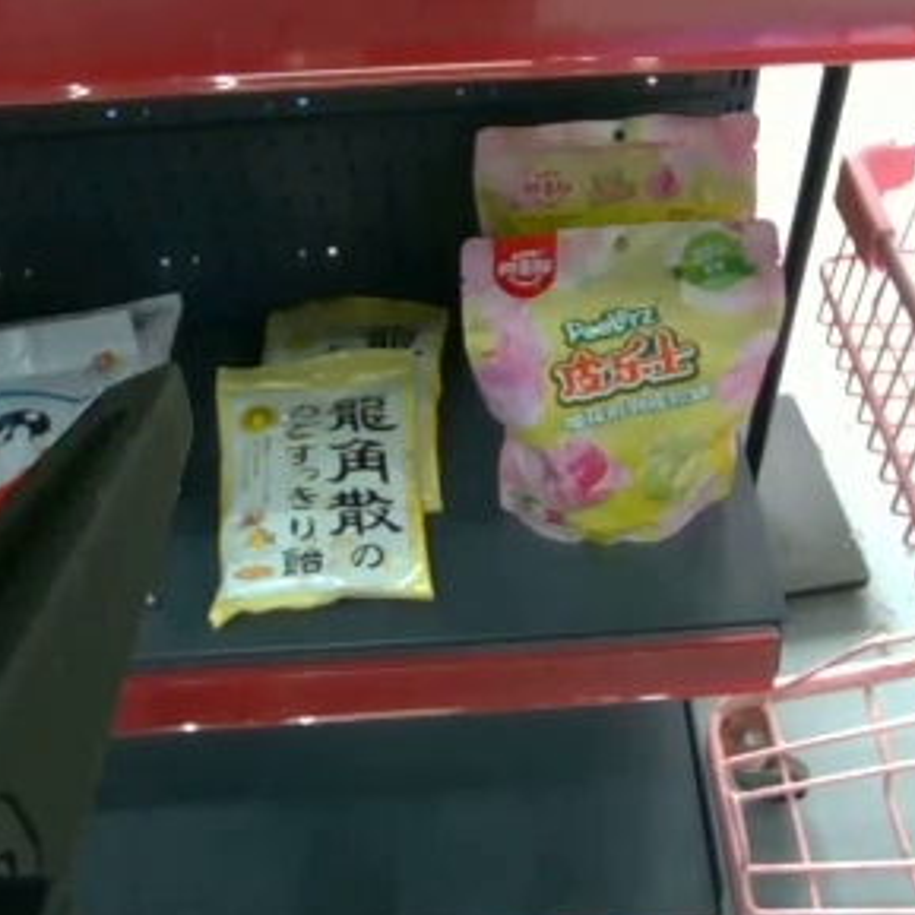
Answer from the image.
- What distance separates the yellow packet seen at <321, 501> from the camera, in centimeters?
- 63.7cm.
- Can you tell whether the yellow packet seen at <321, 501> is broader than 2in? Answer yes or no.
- Yes.
